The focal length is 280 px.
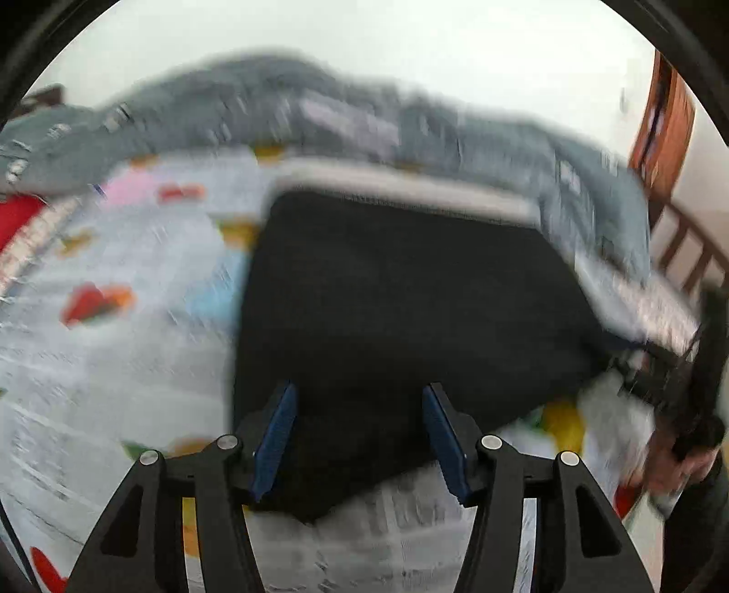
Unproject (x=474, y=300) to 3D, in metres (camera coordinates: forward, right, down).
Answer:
(0.187, 0.079, -0.011)

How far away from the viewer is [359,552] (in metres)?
0.10

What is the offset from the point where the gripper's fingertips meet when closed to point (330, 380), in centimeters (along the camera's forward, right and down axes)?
(0.1, -1.5, -0.4)

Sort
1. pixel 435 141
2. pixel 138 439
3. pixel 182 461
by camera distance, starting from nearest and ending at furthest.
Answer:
pixel 182 461 < pixel 138 439 < pixel 435 141

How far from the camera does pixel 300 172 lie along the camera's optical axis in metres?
0.39

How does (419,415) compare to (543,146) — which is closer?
(419,415)

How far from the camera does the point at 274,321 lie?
149 millimetres

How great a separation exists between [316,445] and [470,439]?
0.220 ft

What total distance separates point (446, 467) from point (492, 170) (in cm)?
56.3

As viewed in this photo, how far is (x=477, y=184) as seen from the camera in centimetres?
50.4

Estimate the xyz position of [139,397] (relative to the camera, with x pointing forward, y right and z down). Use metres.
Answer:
(0.118, -0.126, 0.046)

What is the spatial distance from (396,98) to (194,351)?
51.4cm

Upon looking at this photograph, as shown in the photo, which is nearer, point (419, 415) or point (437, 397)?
point (437, 397)

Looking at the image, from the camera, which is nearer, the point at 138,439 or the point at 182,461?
the point at 182,461

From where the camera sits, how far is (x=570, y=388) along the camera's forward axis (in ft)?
0.53

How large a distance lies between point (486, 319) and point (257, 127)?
0.46 metres

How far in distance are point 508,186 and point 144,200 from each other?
2.164ft

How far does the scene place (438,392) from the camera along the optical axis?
10.8cm

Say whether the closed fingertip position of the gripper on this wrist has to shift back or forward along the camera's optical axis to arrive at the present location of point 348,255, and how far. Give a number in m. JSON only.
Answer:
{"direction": "forward", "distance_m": 0.064}

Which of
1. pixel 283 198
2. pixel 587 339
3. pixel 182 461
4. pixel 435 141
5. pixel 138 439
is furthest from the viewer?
pixel 435 141

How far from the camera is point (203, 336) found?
15.9cm

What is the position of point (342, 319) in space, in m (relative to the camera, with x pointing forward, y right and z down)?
(0.154, -0.010, 0.002)

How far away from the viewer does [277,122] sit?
14.59 inches

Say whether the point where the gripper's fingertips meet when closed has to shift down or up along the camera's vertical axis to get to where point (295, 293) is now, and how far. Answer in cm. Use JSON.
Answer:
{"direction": "up", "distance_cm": 4.8}

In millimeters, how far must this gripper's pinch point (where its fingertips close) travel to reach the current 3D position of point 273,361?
46

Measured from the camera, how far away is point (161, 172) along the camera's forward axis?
32.5 cm

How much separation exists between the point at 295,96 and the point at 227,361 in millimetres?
445
